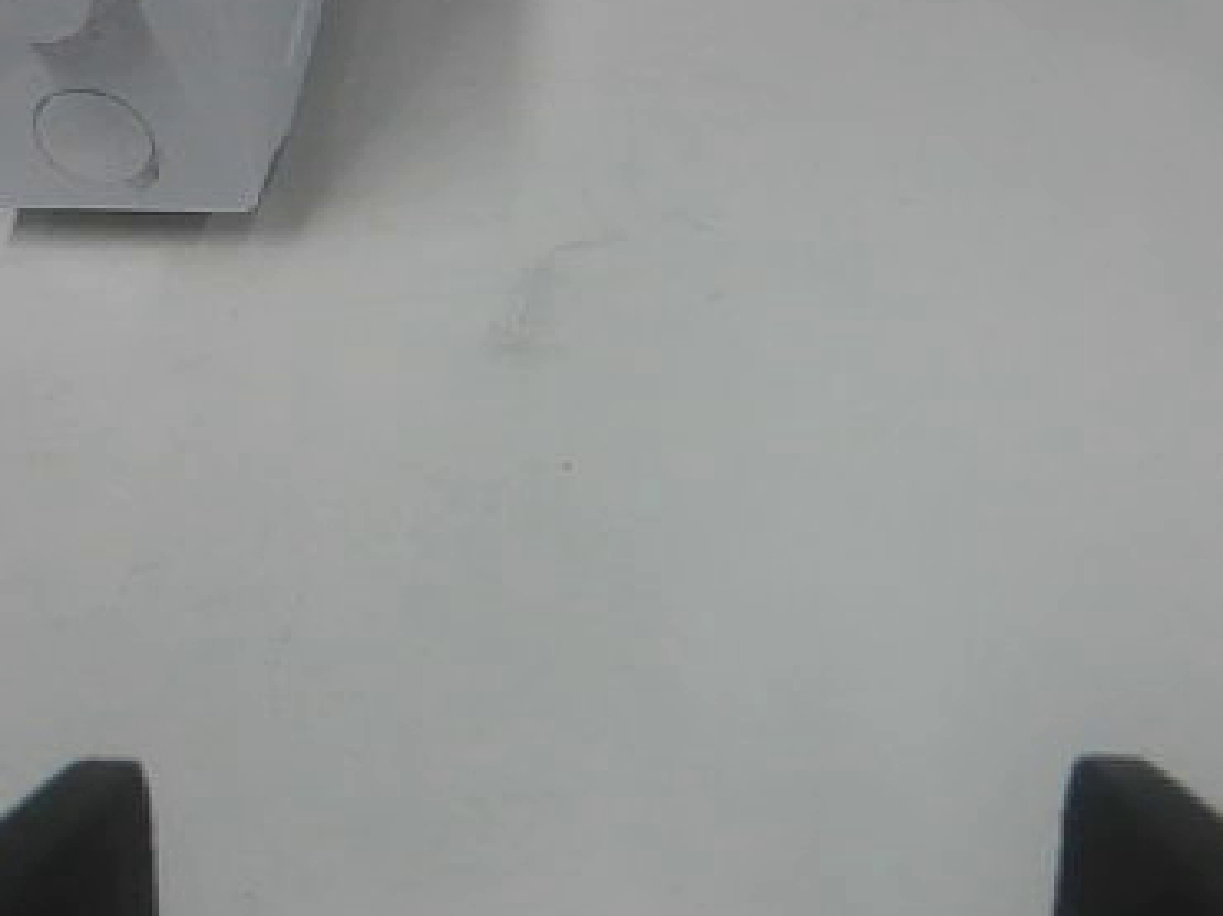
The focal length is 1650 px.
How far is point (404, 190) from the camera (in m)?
0.564
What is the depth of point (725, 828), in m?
0.401
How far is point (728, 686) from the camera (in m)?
0.428
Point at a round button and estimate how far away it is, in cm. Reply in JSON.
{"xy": [90, 133], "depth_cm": 50.6}
